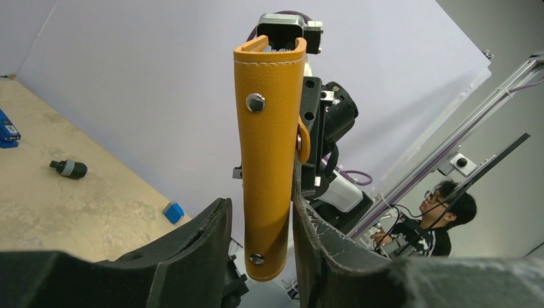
[INFO] estimated depth of pixel (530,20): 1.81 metres
[INFO] depth of pixel (456,35): 0.76 metres
[INFO] pixel (192,44) camera distance: 0.74 metres
